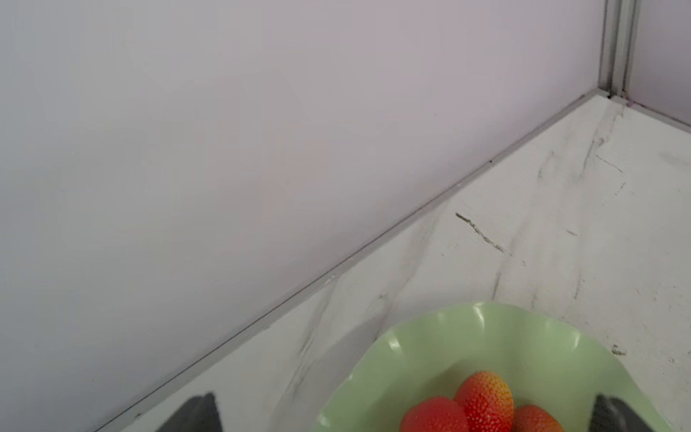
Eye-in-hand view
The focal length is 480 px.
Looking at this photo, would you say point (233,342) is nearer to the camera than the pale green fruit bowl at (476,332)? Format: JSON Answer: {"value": false}
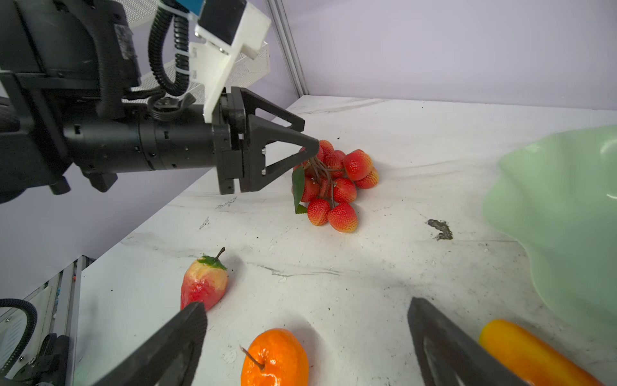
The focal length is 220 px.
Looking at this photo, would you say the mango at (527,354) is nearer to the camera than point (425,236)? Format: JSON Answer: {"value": true}
